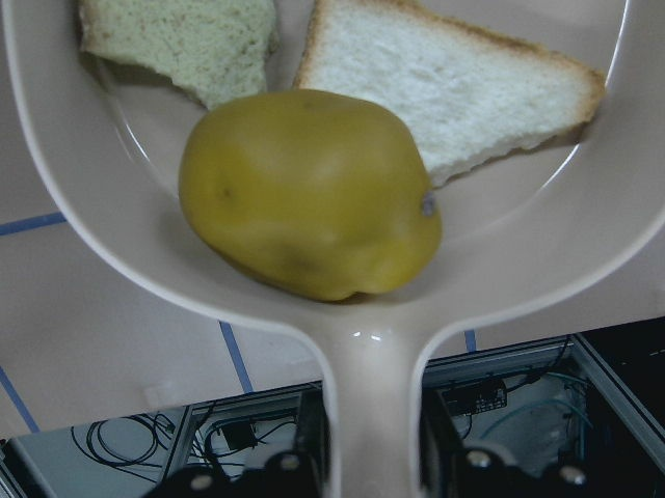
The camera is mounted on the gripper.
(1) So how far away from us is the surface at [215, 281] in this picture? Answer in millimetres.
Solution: I'd say 162 millimetres.
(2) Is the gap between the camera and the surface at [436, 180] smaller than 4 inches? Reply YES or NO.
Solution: NO.
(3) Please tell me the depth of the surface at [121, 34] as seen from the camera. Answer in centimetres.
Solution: Somewhere near 17.3 centimetres.
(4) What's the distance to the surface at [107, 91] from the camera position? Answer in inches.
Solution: Roughly 7.3 inches.
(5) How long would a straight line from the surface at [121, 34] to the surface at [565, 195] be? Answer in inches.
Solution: They're about 6.8 inches apart.
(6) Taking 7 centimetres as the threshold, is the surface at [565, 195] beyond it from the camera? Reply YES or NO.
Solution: YES.
